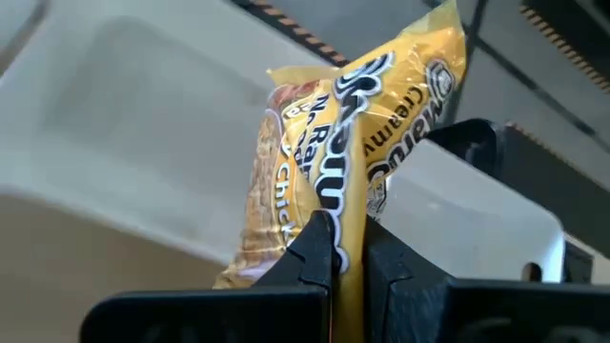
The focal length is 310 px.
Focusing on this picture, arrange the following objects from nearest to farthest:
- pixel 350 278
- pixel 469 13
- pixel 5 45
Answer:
pixel 350 278
pixel 5 45
pixel 469 13

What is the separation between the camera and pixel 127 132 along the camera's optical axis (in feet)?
0.710

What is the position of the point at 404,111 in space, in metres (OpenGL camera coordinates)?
(0.029, 0.018, -0.094)

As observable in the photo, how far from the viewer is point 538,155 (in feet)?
6.126

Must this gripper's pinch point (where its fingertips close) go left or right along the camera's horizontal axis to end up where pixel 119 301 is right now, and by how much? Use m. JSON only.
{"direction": "left", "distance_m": 0.033}

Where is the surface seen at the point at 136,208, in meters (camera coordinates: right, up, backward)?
(-0.121, -0.026, -0.214)

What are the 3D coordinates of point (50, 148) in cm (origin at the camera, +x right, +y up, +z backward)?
(-17.0, 1.5, -19.9)

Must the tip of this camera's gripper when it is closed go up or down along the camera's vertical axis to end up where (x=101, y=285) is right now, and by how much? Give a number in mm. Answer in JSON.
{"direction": "down", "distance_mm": 58}

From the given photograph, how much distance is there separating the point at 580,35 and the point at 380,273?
10.055ft

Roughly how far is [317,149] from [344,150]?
0.039 ft

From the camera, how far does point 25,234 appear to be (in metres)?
0.192

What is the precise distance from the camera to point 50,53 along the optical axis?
0.176 meters

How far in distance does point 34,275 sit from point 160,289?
2.89 inches

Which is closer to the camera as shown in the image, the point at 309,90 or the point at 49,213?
the point at 309,90

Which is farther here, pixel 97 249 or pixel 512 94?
pixel 512 94

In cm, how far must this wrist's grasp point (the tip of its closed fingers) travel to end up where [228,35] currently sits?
14.9

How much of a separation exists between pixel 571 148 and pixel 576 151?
5.0 cm

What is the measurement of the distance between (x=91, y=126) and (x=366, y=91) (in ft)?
0.663

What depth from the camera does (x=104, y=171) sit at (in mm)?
209

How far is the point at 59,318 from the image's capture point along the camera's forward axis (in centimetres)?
19.4

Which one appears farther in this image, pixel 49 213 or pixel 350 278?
pixel 49 213

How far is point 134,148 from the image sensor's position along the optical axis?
21.7 centimetres

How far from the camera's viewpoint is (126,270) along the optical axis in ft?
0.692

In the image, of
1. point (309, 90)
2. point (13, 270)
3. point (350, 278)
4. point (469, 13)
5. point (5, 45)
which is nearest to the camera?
point (350, 278)

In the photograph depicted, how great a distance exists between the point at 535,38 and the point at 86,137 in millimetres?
2559

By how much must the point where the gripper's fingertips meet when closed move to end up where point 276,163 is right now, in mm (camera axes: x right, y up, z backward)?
(-23, 22, -8)

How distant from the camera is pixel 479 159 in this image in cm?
33.2
